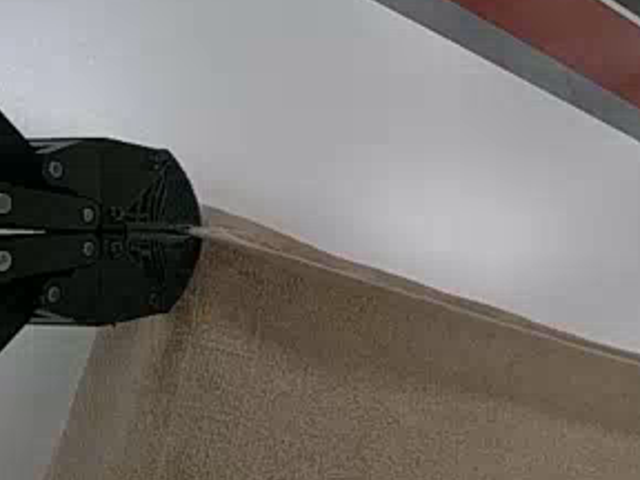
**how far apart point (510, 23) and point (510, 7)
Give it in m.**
0.123 m

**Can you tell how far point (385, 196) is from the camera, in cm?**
33.2 cm

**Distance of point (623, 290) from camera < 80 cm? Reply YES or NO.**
YES

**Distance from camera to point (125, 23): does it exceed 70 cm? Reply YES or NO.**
NO

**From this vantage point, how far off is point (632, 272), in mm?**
396 mm

